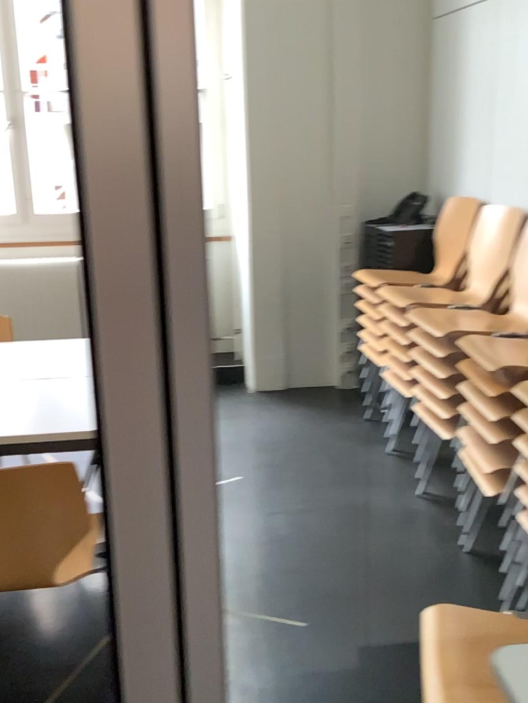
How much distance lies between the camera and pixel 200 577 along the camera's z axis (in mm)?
774

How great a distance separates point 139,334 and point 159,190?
12 cm

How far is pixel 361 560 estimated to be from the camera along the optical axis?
2.77 meters

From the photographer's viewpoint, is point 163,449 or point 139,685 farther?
point 139,685

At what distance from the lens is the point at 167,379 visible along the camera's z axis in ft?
2.38

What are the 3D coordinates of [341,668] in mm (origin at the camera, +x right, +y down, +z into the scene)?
(232, 954, 2634)

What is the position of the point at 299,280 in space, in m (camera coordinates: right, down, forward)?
(0.10, -0.19, 2.40)

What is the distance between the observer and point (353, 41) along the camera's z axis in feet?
7.31

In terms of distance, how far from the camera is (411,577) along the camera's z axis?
2.82 meters

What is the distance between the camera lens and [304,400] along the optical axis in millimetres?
2453

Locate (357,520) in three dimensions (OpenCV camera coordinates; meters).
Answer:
(0.28, 0.51, 2.65)

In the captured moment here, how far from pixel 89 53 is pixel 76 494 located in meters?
1.94

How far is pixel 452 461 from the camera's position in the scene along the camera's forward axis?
2578 millimetres

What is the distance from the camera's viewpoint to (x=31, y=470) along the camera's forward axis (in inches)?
88.8

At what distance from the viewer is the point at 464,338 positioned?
8.29 ft

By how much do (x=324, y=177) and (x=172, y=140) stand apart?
1.68 meters

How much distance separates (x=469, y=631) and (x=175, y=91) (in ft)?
5.55

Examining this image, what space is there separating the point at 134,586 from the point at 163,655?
8cm

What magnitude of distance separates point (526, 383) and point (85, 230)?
1955 mm

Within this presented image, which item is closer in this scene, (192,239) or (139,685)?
(192,239)
